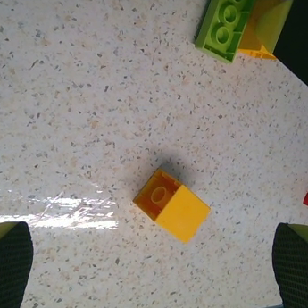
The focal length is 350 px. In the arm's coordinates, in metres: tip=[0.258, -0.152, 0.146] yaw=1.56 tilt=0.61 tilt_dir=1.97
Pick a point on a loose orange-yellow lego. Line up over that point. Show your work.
Loose orange-yellow lego: pixel (172, 205)
Going straight down, the gripper lands at: (28, 124)
Gap right in the image ≈ 0.082 m
Gap up in the image ≈ -0.061 m
Image right, in the arm's axes = (cos(yaw), sin(yaw)) = (cos(1.56), sin(1.56)) = (0.011, 1.000)
Image up, in the arm's axes = (-sin(yaw), cos(yaw)) = (-1.000, 0.011)
Move = gap right · image right + gap up · image up = 0.082 · (0.011, 1.000) + (-0.061) · (-1.000, 0.011) = (0.062, 0.081) m
New position = tip + move = (0.258, -0.152) + (0.062, 0.081) = (0.320, -0.071) m
Distance to move = √(0.062² + 0.081²) = 0.102 m
Lined up already (within 0.02 m)? 0.102 ≥ 0.02, so no
